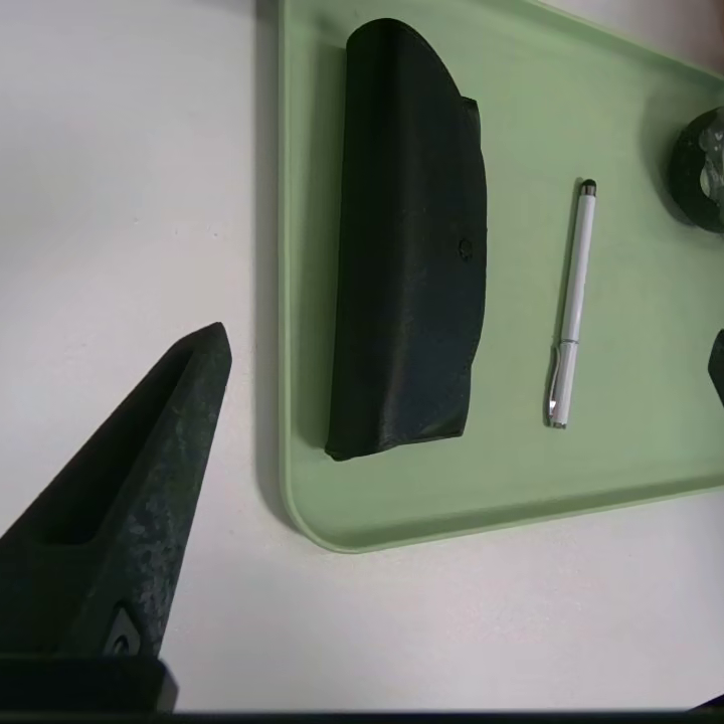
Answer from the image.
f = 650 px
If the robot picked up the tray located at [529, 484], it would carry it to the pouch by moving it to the left in the frame.
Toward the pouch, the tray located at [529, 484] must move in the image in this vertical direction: up.
